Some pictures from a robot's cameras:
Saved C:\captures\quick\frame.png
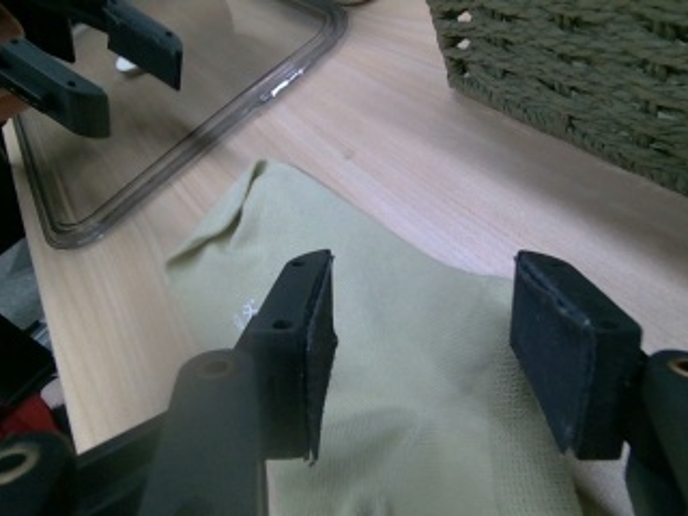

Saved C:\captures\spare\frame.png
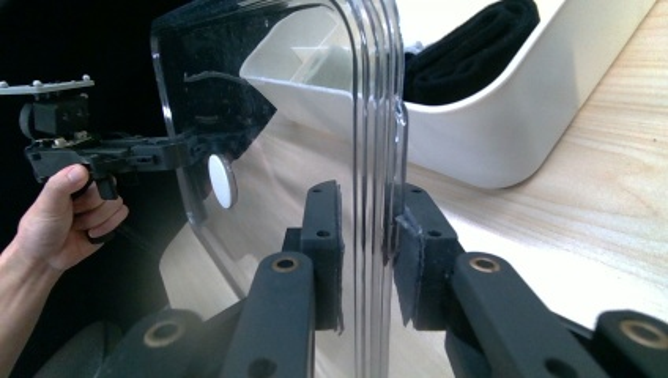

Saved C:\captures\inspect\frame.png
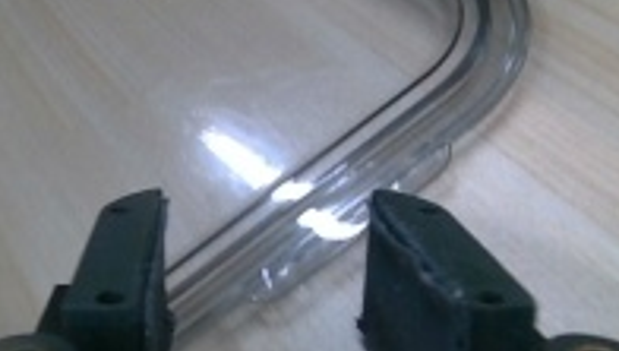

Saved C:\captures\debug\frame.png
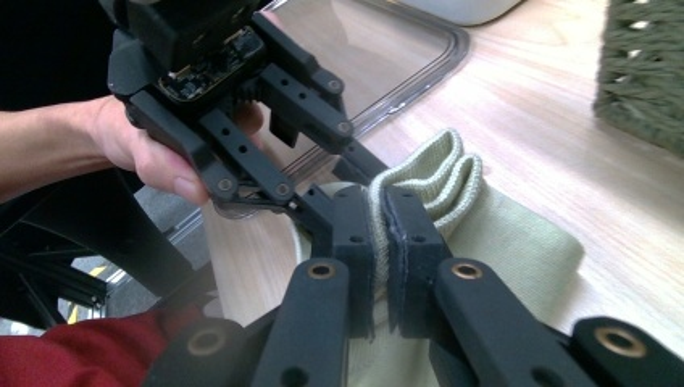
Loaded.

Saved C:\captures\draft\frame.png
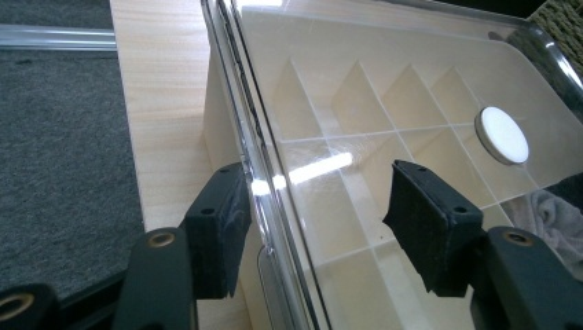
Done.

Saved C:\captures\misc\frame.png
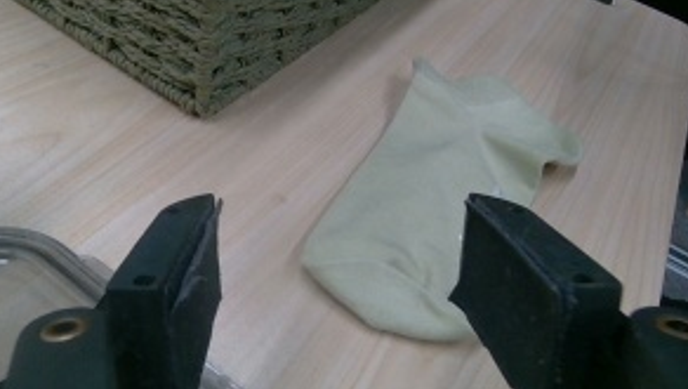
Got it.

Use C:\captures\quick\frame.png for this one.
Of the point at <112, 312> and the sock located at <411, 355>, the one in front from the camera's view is the sock located at <411, 355>.
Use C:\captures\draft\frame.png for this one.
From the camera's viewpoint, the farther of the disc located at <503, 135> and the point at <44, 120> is the point at <44, 120>.
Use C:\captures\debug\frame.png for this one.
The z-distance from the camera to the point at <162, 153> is 14.9 cm.
